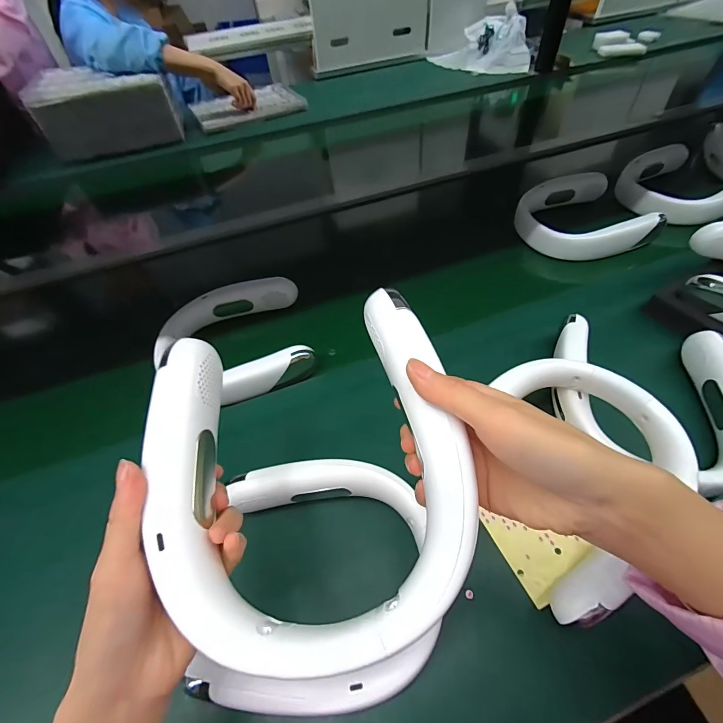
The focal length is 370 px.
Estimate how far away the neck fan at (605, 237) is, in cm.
63.3
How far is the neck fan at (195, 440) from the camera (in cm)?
21.1
